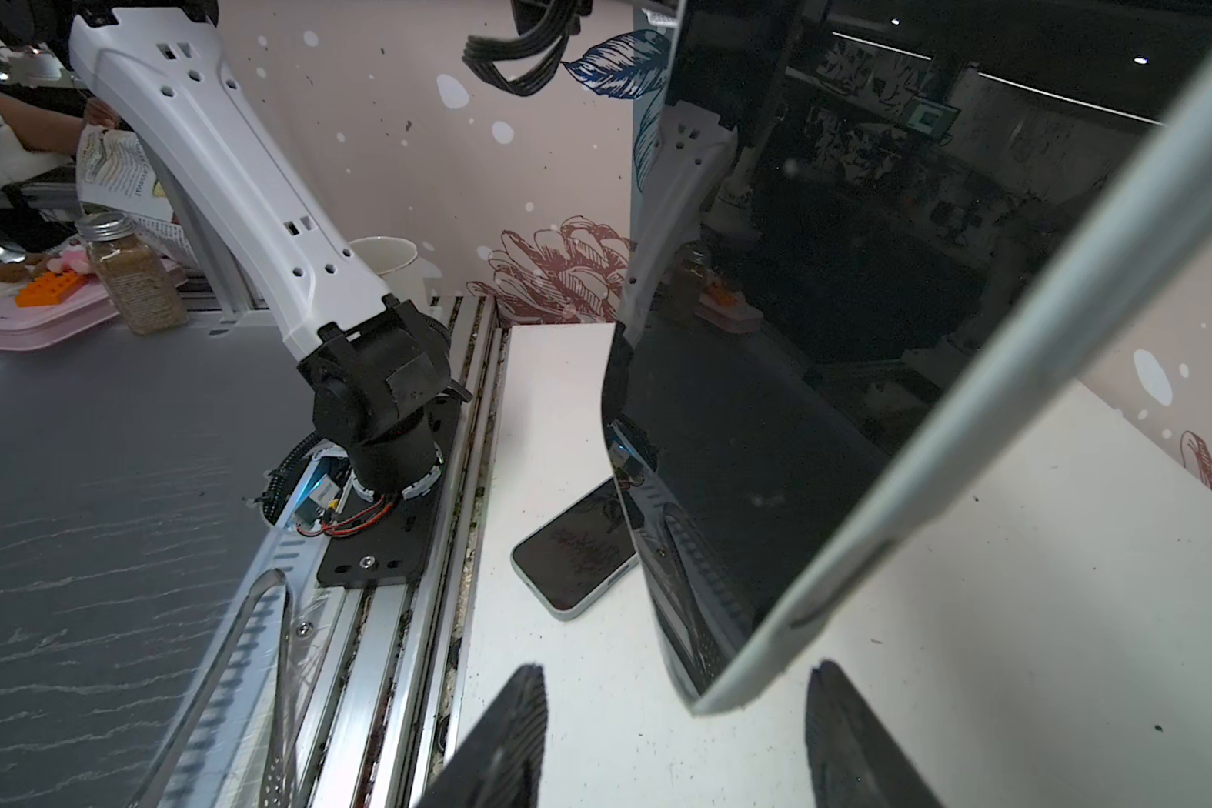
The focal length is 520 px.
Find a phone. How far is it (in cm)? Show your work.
Position in the image: (575, 556)
Endpoints: (557, 516), (611, 583)
Span in pixels = sqrt((611 - 557)**2 + (583 - 516)**2) = 86 px
Actual span ~ 7.0 cm
Distance from the camera = focal length * actual span / span in pixels = 520 * 7.0 / 86 = 42.3 cm
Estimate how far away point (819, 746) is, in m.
0.086
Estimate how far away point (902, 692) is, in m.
0.349
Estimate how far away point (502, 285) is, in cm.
70.3
